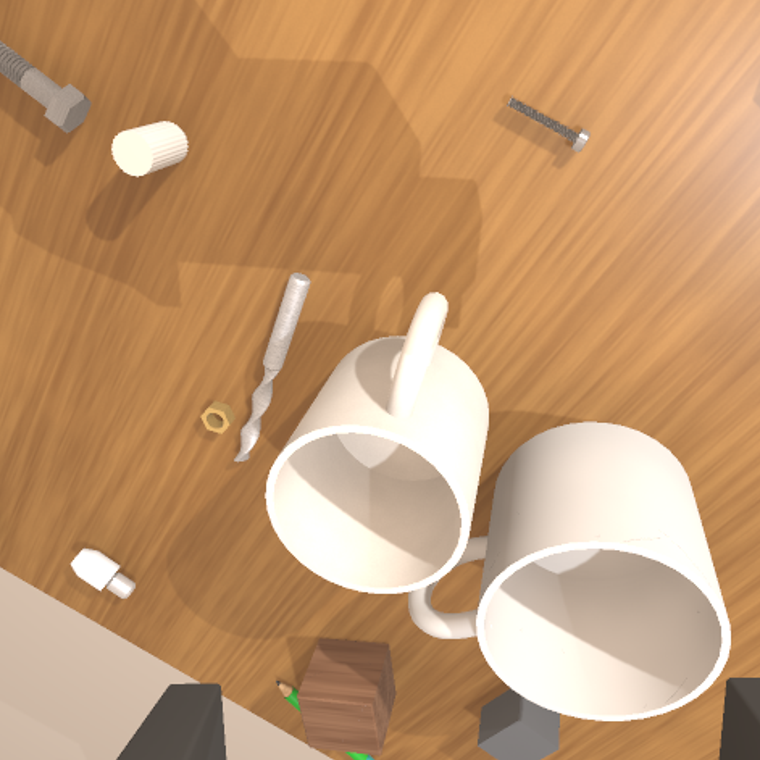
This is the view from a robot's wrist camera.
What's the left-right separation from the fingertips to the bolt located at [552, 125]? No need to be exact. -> Measured left/right from the fingertips, the bolt located at [552, 125] sits 4 cm right.
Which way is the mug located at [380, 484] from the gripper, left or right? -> In this image, the mug located at [380, 484] sits on the gripper's left.
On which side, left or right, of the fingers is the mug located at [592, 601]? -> For alignment with the mug located at [592, 601], the direction of travel is right.
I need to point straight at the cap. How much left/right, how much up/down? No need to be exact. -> Aligning the claw with the cap in the end effector's frame takes 11 cm left and 12 cm up.
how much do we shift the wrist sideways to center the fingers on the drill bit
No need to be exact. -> The left-right offset of the drill bit with respect to the end effector is 7 cm left.
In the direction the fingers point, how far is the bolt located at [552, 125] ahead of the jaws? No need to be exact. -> Measured along the approach axis, the fingertips are short of the bolt located at [552, 125] by 15 cm.
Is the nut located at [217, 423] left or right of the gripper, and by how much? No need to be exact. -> The left/right displacement of the nut located at [217, 423] relative to the tool tip is 11 cm left.
